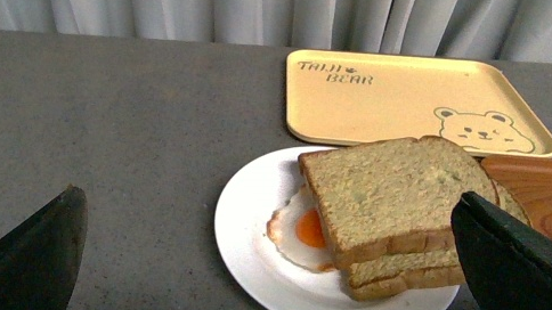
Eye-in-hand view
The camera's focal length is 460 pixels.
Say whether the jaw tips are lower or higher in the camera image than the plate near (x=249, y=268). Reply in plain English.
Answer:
The jaw tips are higher in the camera image.
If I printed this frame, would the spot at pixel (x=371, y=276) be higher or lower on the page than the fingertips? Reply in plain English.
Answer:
In the frame, the spot at pixel (x=371, y=276) appears lower than the fingertips.
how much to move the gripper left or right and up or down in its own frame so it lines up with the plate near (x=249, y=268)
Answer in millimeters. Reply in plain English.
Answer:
Move the gripper 10 millimetres right and 209 millimetres down.
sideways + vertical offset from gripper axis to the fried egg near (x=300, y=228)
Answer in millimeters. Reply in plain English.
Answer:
Slide 56 millimetres right and 214 millimetres down.
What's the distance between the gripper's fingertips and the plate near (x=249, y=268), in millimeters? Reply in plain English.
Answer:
Something like 264 millimetres.
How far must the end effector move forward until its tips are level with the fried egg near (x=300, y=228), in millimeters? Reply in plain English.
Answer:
It's 208 millimetres.
